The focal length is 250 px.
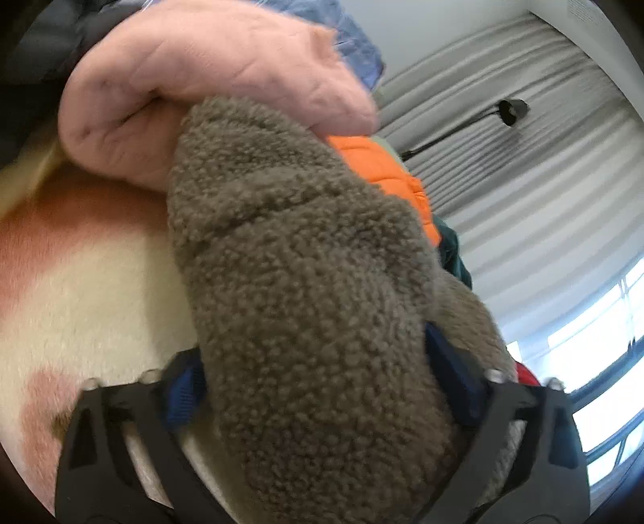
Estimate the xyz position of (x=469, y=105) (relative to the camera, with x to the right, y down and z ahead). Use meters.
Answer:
(0.785, -0.807, 0.958)

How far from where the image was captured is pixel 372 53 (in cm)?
87.4

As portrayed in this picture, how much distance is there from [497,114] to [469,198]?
19.05 inches

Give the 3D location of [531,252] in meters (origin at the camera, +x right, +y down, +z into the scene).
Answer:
(0.969, -0.025, 0.843)

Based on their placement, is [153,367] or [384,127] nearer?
[153,367]

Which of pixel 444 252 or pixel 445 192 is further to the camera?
pixel 445 192

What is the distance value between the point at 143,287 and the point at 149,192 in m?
0.06

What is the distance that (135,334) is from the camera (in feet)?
0.25

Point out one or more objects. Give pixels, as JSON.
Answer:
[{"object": "brown sherpa fleece jacket", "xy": [306, 282]}, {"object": "soft quilted pink garment", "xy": [209, 77]}, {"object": "puffy orange jacket", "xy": [382, 169]}]

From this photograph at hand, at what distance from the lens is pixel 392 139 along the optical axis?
122.1 cm

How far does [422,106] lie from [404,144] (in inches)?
10.26

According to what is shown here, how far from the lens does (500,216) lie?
0.92 meters

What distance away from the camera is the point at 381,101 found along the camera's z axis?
1.25 metres

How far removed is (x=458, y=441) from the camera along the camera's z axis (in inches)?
2.11

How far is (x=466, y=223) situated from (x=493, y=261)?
0.22 meters

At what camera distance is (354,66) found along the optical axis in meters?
0.87

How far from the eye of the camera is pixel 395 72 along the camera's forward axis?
1.16 meters

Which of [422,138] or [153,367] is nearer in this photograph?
[153,367]
